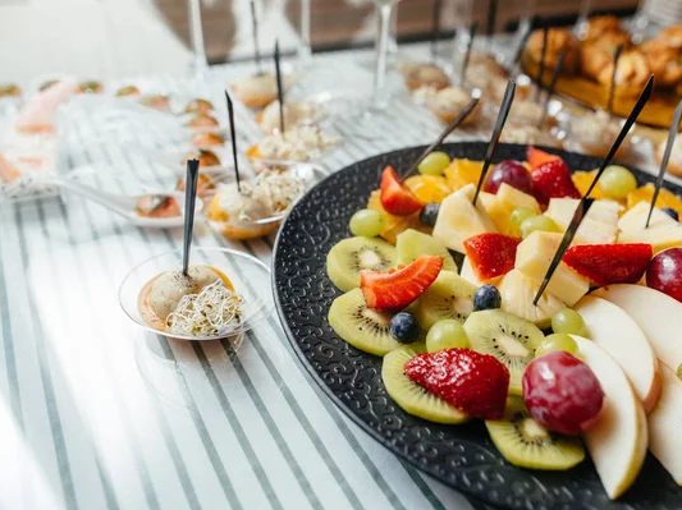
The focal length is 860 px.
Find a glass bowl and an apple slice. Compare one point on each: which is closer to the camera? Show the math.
Glass bowl: pixel (218, 260), depth ≈ 46.3 cm
Apple slice: pixel (614, 423), depth ≈ 34.0 cm
Comparison: 34.0 < 46.3
Closer to the camera: apple slice
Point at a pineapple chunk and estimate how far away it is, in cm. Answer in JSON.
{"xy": [540, 263], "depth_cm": 40.5}
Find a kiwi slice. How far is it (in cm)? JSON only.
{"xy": [532, 441], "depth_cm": 34.2}
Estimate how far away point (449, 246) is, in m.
0.459
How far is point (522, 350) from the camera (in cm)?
38.4
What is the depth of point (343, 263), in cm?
43.4
